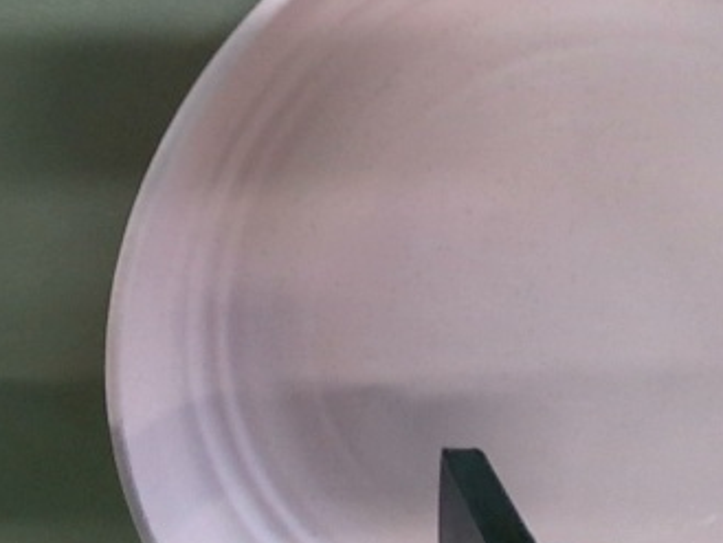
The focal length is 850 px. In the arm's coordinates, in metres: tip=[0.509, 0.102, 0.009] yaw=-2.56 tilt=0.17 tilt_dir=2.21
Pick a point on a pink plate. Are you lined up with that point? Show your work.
Pink plate: pixel (557, 179)
Where the gripper would land: (190, 468)
Offset right in the image: about 0.073 m
Offset up in the image: about 0.051 m
Image right, in the arm's axes = (cos(yaw), sin(yaw)) = (cos(-2.56), sin(-2.56)) = (-0.836, -0.549)
Image up, in the arm's axes = (-sin(yaw), cos(yaw)) = (0.549, -0.836)
Move = offset right * image right + offset up * image up = 0.073 * (-0.836, -0.549) + 0.051 * (0.549, -0.836) = (-0.033, -0.083) m
Goal = tip + move = (0.509, 0.102) + (-0.033, -0.083) = (0.476, 0.019) m
Length of the move = sqrt((-0.033)^2 + (-0.083)^2) = 0.089 m
Lined up (within 0.02 m)? 0.089 >= 0.02, so no
